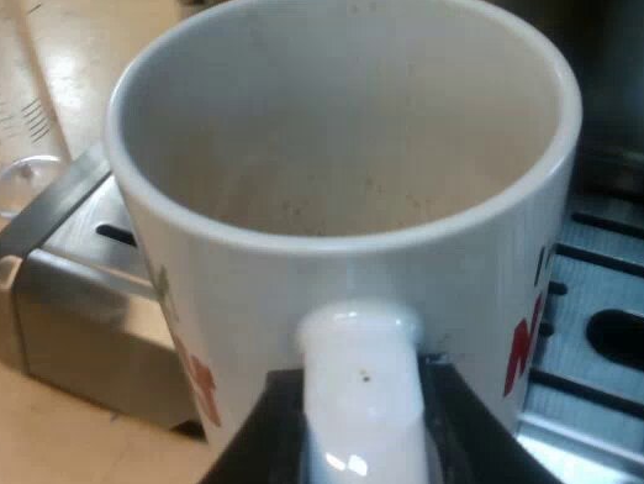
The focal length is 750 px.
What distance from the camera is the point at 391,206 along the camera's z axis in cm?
18.5

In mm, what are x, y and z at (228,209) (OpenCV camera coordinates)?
(-21, -8, 175)

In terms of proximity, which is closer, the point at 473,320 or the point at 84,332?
the point at 473,320

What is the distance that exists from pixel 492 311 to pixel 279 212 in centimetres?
7.3

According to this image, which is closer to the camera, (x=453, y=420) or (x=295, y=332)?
(x=453, y=420)

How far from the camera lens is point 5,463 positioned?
0.841ft

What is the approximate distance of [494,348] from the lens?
13.7 cm

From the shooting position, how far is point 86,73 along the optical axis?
41.4 centimetres

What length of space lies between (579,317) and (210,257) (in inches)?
5.43

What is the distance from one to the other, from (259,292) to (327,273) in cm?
1.2

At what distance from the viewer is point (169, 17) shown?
1.477ft

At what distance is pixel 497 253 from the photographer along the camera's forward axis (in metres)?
0.12

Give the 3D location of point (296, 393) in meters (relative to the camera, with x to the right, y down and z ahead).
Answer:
(-0.003, 0.020, 0.097)

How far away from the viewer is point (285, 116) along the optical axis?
0.562ft

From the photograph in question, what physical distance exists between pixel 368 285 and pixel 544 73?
59mm

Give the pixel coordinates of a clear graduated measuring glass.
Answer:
[1, 75]

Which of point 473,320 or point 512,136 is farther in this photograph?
point 512,136

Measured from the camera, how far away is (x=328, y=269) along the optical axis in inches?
4.18
